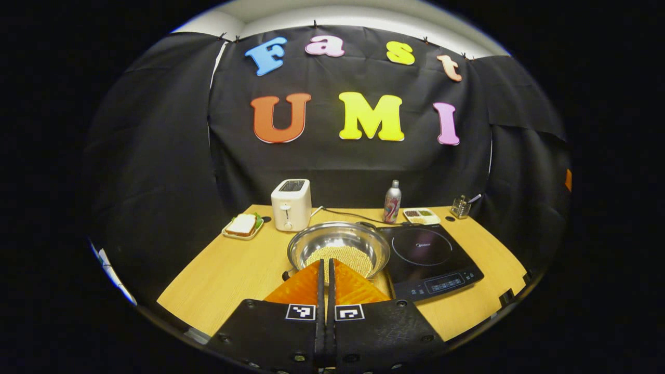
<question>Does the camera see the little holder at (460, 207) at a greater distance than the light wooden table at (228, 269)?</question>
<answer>Yep</answer>
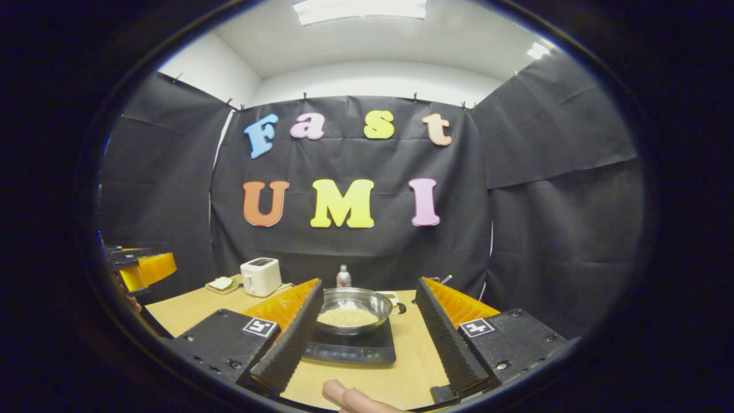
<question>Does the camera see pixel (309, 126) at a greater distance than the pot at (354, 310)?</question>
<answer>Yep</answer>
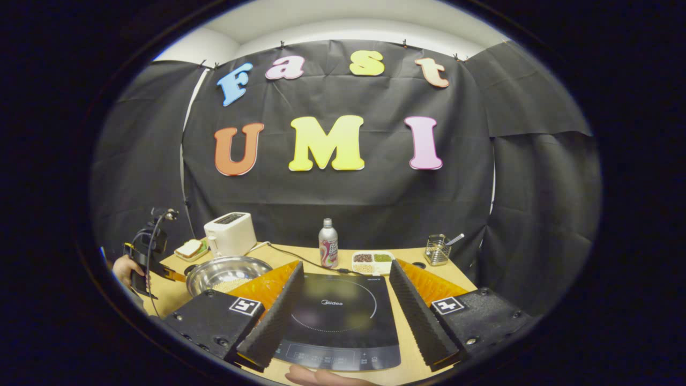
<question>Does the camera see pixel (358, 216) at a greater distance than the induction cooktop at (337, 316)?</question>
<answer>Yep</answer>
